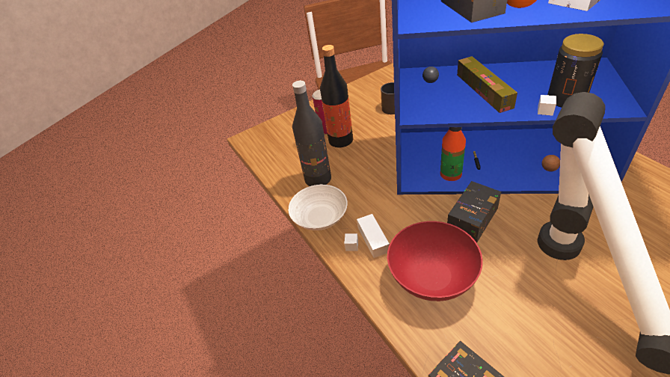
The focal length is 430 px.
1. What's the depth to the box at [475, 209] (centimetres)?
97.7 centimetres
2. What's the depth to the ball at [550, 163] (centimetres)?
107.5 centimetres
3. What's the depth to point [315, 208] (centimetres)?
112.0 centimetres
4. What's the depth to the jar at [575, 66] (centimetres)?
86.4 centimetres
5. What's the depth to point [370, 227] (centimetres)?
101.5 centimetres
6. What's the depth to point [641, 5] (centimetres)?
78.2 centimetres
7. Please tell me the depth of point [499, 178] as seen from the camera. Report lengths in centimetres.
110.8 centimetres
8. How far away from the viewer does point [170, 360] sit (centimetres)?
179.8 centimetres
